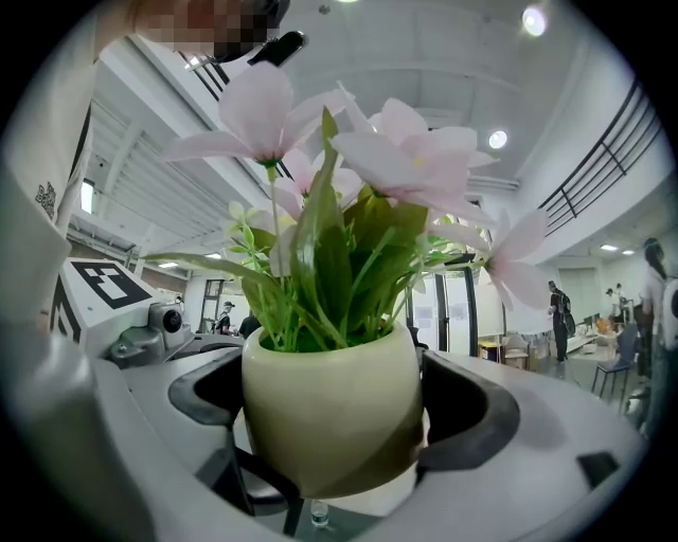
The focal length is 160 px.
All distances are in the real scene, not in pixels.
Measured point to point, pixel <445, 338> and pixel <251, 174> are 4.22 metres apart.
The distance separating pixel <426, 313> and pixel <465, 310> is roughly 0.92 metres.
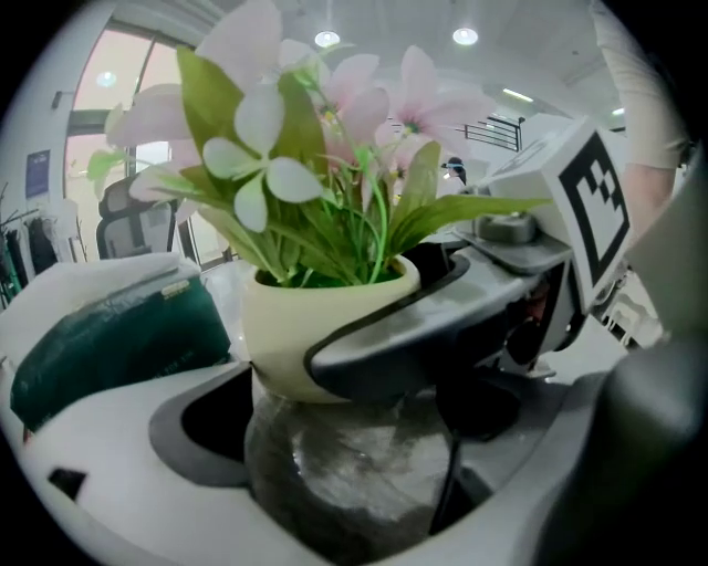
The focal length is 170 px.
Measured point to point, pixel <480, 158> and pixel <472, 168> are 0.29 metres apart.
